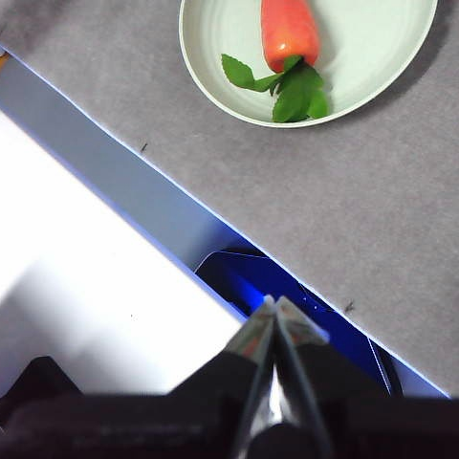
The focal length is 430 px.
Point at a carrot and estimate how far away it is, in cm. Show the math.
Position in the image: (286, 19)
Edge pixels: (262, 36), (316, 33)
Apparent span = sqrt((316 - 262)^2 + (36 - 33)^2) = 54 px
Physical span: about 4.0 cm
Distance = focal length * physical span / apparent span = 430 * 4.0 / 54 = 31.9 cm
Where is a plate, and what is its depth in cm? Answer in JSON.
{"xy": [371, 38], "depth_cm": 33.1}
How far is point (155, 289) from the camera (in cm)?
35.8
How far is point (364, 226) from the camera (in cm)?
31.4
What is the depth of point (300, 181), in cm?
33.3
